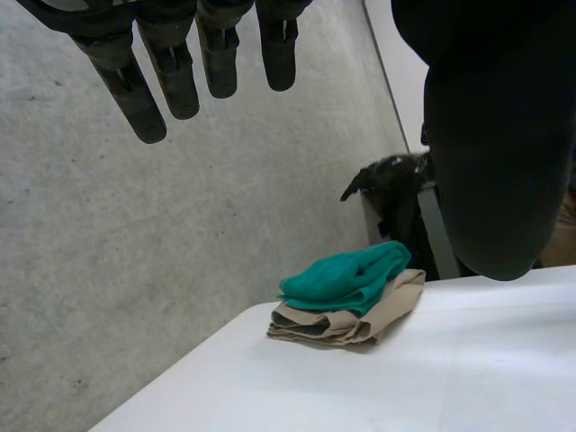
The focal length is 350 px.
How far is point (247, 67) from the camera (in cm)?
117.4
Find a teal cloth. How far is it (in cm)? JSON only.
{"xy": [346, 281], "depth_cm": 54.7}
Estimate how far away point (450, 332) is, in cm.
48.9
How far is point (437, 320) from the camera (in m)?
0.53
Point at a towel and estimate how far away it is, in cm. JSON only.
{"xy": [338, 328], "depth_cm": 53.7}
